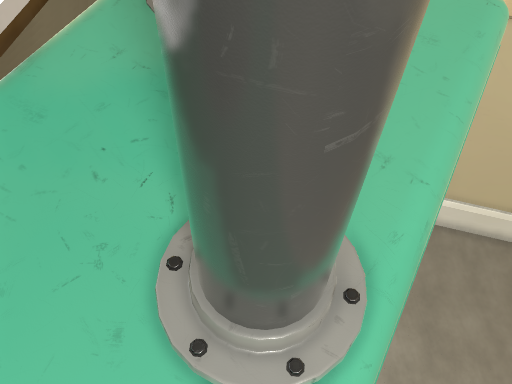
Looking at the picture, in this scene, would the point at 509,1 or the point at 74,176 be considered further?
the point at 509,1

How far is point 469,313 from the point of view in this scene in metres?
1.11

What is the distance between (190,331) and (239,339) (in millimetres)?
23

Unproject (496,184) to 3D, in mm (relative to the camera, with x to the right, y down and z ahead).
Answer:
(537, -17, 1087)

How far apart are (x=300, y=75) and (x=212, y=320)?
0.415 feet

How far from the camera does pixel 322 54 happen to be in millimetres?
75

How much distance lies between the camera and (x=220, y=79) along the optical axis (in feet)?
0.27

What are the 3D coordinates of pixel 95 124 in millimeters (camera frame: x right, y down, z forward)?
(-86, -36, 261)

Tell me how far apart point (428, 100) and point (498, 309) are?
3.318 ft

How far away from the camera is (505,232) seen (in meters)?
1.20

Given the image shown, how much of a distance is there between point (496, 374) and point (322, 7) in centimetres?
116.8

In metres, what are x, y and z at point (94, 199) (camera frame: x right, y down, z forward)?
(-0.078, 0.004, 0.234)

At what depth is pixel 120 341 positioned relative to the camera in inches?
7.72

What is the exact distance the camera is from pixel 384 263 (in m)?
0.22

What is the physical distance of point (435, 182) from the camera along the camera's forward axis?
249 mm

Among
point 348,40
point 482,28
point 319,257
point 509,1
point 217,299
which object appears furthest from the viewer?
point 509,1

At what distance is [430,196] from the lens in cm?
24.5

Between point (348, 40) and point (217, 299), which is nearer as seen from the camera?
point (348, 40)

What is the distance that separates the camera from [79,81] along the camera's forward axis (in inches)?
10.98

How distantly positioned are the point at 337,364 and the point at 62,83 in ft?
0.69

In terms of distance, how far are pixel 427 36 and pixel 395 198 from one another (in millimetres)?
131

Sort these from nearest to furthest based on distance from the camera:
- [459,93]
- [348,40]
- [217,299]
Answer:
[348,40]
[217,299]
[459,93]
